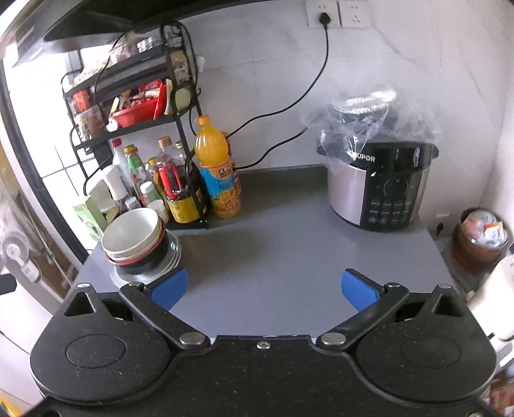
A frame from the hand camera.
Q1. In pixel coordinates, is x of the orange drink bottle at (x=217, y=173) minus x of the rice cooker negative or positive? Format: JSON
A1. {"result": "negative"}

Q2. Reading the picture like a line of English text, which of the orange drink bottle at (x=217, y=173) or the rice cooker would you reach last? Format: JSON
A2. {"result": "the rice cooker"}

Q3. Laying a cloth over one half of the frame, left or right, which half leaves the part of the plates at (x=175, y=252) covered? Format: JSON
A3. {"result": "left"}

Q4. Of the right or left border of the picture, which does the plates at (x=175, y=252) sit away from? Format: JSON
A4. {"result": "right"}

